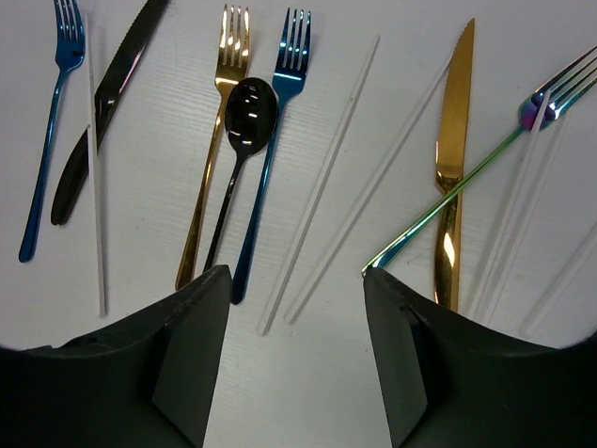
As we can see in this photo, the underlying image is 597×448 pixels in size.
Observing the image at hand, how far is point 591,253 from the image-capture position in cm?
24.8

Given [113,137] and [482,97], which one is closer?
[482,97]

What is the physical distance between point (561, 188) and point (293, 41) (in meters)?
0.213

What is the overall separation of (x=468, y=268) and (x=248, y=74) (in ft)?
0.692

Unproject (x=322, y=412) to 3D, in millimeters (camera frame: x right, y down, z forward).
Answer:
(18, 136, 266)

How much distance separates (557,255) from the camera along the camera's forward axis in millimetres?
250

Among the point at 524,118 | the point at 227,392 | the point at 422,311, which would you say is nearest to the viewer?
the point at 422,311

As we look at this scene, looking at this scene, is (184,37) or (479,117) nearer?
(479,117)

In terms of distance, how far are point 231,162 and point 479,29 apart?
0.653ft

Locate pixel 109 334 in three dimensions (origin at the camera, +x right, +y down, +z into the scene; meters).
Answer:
(-0.041, 0.024, 0.079)

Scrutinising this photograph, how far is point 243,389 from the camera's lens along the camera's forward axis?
0.272m

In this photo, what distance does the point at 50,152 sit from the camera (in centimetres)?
29.1

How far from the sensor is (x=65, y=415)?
5.1 centimetres

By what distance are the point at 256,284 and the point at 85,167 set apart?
0.163 metres

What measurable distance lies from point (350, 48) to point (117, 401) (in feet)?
0.879

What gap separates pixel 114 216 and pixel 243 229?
104 mm

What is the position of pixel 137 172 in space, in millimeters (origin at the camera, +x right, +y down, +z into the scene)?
(-124, -39, 283)

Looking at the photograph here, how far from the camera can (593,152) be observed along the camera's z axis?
249 mm

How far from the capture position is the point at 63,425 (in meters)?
0.051

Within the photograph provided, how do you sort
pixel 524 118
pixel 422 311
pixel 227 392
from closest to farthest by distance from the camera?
pixel 422 311, pixel 524 118, pixel 227 392

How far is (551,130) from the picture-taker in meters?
0.252

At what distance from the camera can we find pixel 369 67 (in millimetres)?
265
